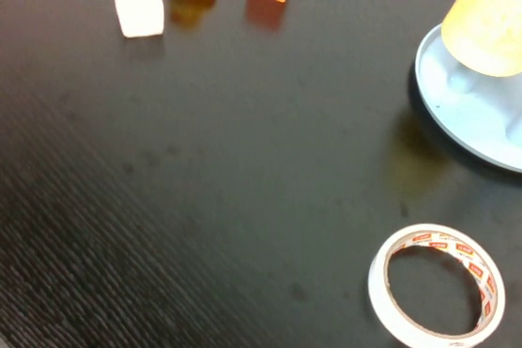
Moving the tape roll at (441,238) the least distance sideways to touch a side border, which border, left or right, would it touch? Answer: right
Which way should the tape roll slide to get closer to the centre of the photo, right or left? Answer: left
